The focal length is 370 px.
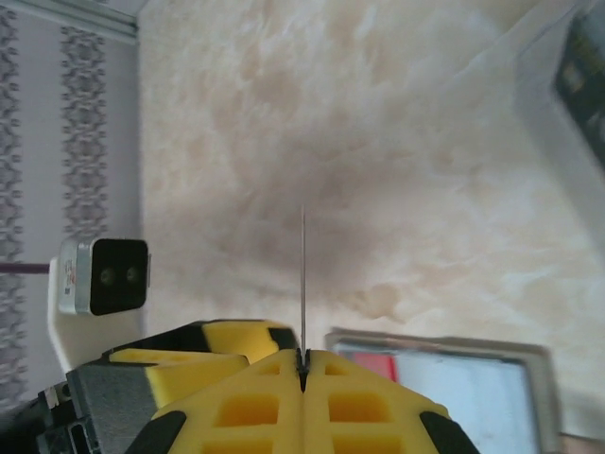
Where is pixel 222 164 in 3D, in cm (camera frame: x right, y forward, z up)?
(-9.4, 43.6, 7.9)

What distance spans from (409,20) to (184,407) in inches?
10.36

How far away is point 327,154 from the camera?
1.003ft

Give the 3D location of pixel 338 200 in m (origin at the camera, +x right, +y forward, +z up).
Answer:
(0.029, 0.297, 0.024)

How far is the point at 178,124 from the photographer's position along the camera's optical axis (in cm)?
53.0

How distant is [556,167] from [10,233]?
0.753 m

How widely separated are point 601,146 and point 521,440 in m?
0.149

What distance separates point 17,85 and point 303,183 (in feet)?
1.965

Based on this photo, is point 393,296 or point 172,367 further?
point 393,296

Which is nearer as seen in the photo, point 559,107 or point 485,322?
point 559,107

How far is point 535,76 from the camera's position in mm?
190

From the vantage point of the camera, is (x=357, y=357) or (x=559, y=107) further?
(x=357, y=357)

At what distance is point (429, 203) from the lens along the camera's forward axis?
0.237 m

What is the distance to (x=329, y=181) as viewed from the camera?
304 mm

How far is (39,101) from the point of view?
0.640 meters

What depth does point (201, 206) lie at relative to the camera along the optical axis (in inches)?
18.89

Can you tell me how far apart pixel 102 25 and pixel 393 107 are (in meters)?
0.688

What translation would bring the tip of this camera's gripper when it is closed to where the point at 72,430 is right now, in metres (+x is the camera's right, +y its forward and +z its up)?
(-0.098, 0.062, -0.049)

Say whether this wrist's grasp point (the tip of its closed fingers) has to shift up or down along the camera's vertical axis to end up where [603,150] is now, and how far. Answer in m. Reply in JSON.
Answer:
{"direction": "up", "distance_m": 0.068}

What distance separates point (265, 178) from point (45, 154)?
1.656 ft

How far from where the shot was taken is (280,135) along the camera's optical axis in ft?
1.155

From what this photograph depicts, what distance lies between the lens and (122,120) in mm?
729

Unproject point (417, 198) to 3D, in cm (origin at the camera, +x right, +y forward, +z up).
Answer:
(7.5, 24.4, 2.2)

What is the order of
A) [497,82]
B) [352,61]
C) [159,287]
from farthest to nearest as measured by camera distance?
[159,287]
[352,61]
[497,82]

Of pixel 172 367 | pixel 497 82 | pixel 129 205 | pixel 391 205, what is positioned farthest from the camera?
pixel 129 205

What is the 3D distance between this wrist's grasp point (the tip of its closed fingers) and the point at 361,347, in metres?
0.190

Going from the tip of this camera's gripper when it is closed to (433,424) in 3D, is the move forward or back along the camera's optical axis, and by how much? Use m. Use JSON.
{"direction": "back", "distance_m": 0.034}
